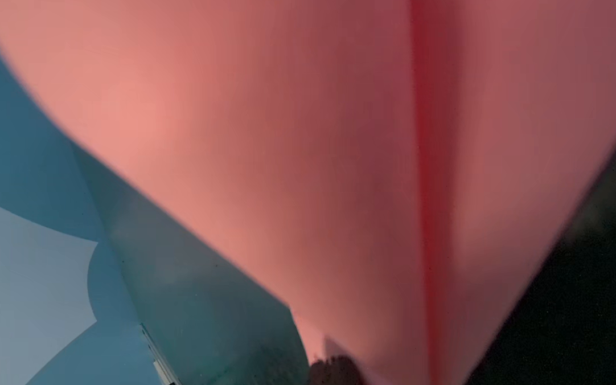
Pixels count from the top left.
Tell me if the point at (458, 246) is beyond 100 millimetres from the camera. no
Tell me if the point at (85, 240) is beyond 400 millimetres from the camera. yes
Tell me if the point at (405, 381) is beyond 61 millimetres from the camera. yes
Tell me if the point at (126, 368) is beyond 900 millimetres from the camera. no
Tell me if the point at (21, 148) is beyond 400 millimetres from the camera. yes
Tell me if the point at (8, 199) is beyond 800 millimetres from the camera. no
